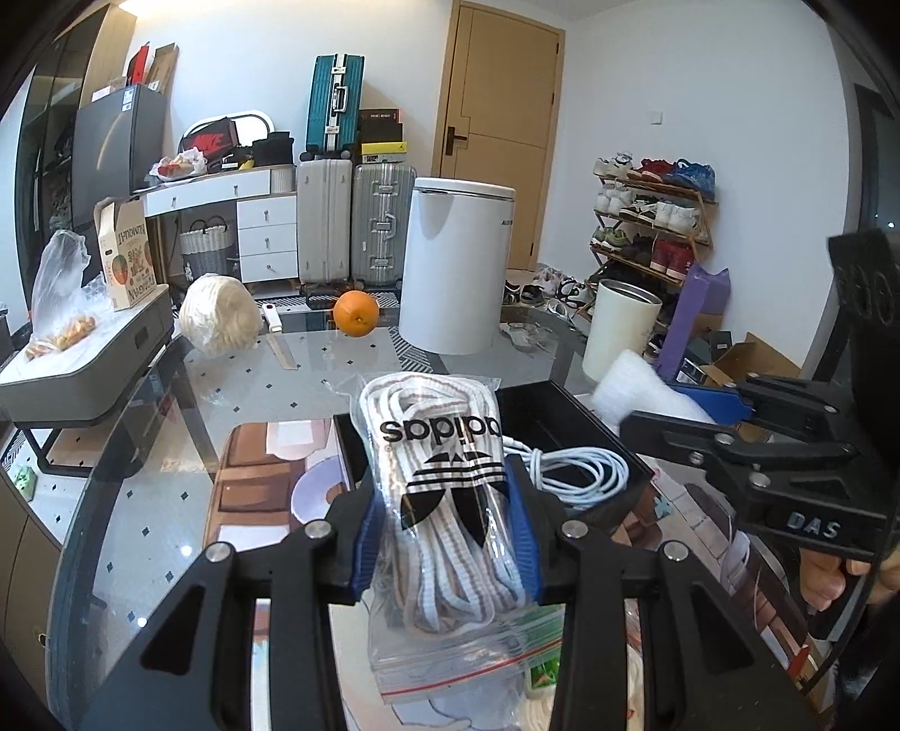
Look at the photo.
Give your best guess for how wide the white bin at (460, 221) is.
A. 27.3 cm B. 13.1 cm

B

